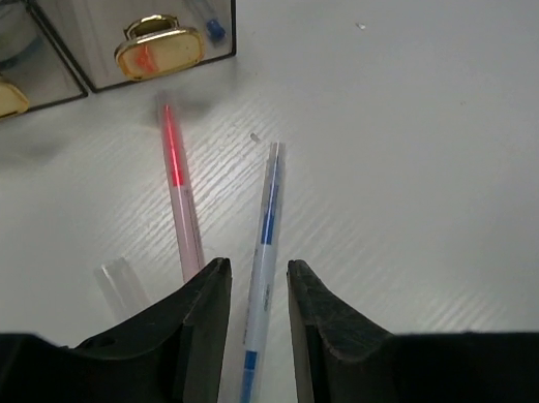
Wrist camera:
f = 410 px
**Question:** Question for the scene: gripper goes 0.44 inches ahead in its facing direction — is the blue pen at (264, 266) still beyond it? Answer yes or no.
**Answer:** Yes.

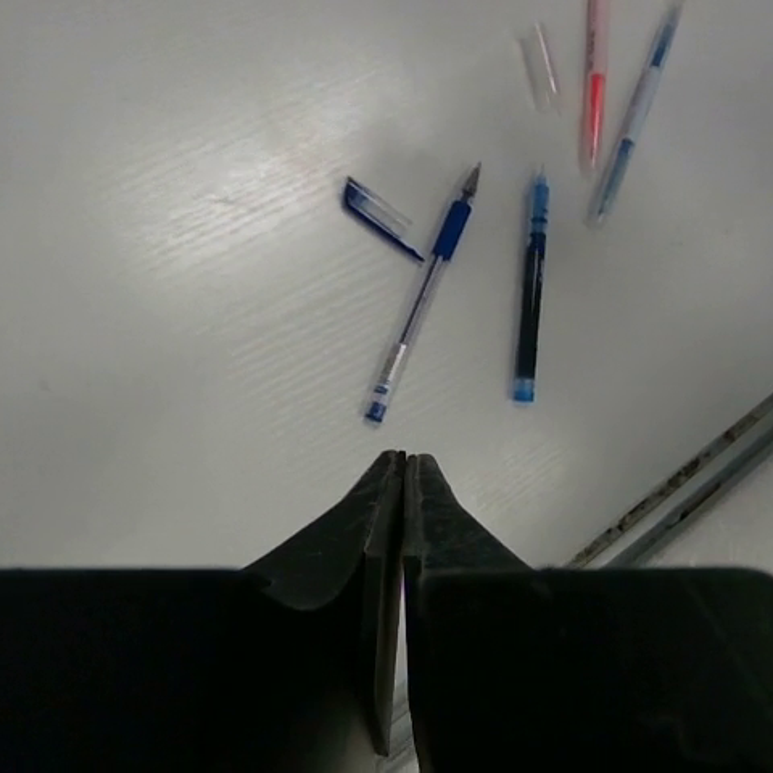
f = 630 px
**Question:** Question for the scene: gripper goes 20 inches ahead in its facing direction — is the red pen at (591, 52) still beyond it? Answer yes or no.
**Answer:** No.

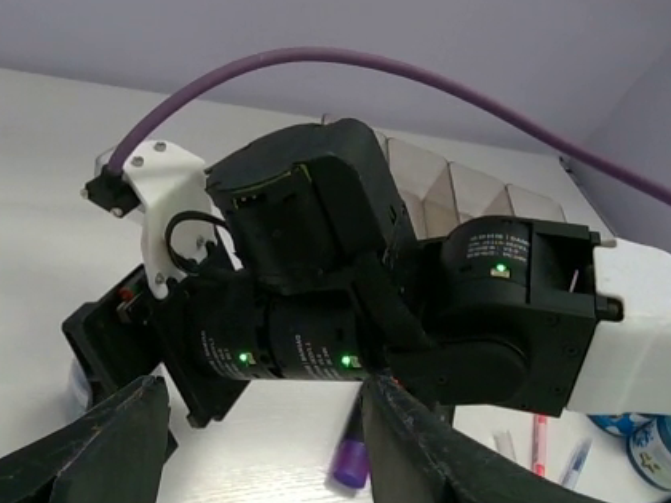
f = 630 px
**Question:** Question for the scene: gripper goes 2.3 inches ahead in its facing direction — is the purple-capped marker at (352, 452) still beyond it? Answer yes or no.
**Answer:** Yes.

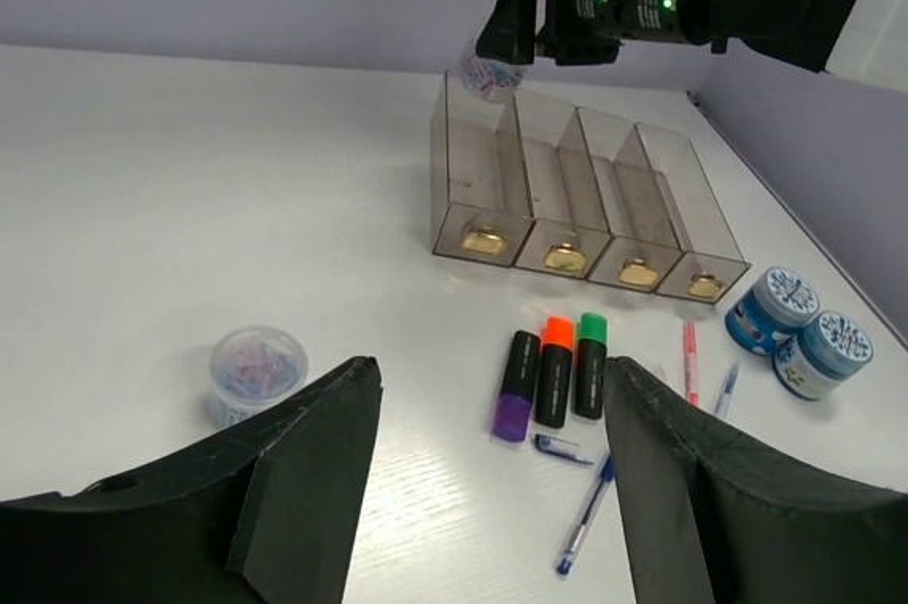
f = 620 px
**Question:** Question for the scene: gripper goes 0.92 inches ahead in its facing direction — is the blue pen at (574, 544) still beyond it? Answer yes or no.
**Answer:** Yes.

